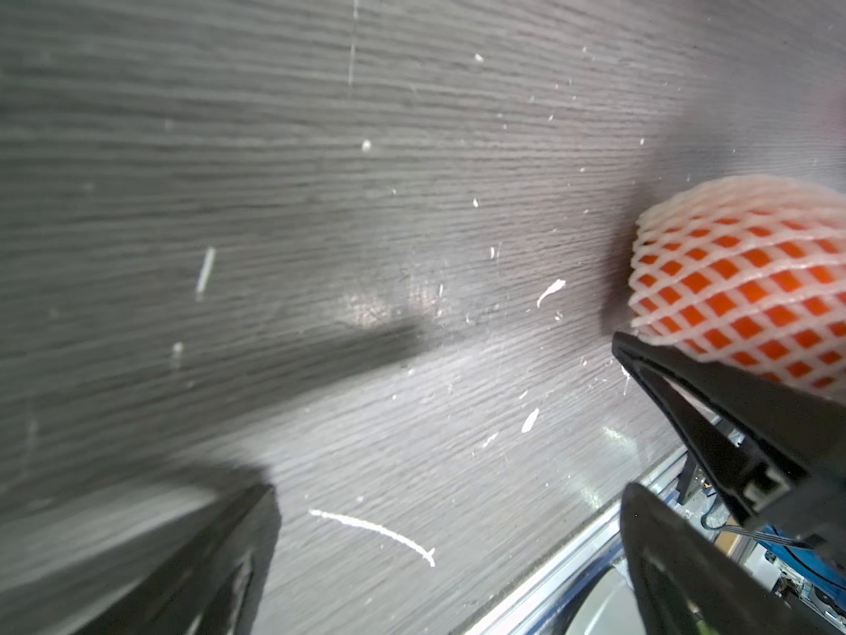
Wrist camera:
### Does the hand's line of travel pass the netted orange at (735, 296) at a distance of 50 millimeters or less? Answer yes or no.
No.

### Determine if the end effector, advanced 60 millimeters along its pointing direction, would still be short of the netted orange at (735, 296). Answer yes or no.
No.

